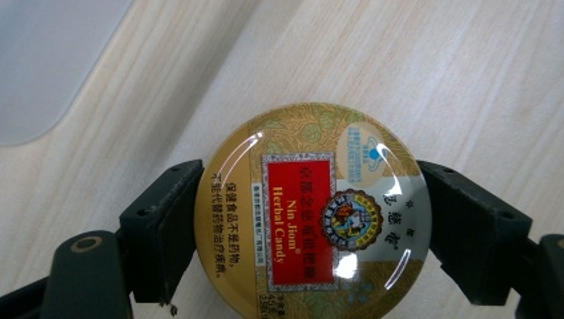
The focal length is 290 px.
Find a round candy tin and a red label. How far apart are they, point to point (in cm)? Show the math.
Round candy tin: at (311, 222), depth ≈ 8.8 cm
Red label: at (298, 178), depth ≈ 7.5 cm
Offset across the image ≈ 1.5 cm
Depth offset = 8.8 - 7.5 = 1.3 cm
Straight-line distance = √(offset across the image² + depth offset²) = √(1.5² + 1.3²) = 2.0 cm
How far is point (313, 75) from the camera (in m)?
0.114
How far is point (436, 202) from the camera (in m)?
0.083
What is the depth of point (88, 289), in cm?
5.1
